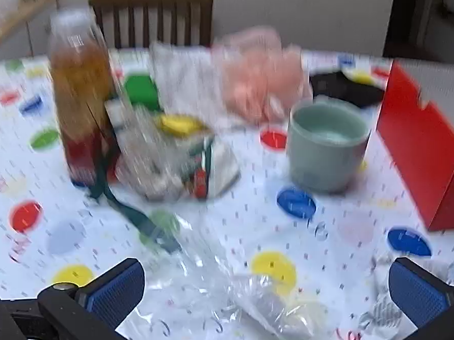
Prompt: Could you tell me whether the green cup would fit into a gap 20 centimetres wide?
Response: Yes.

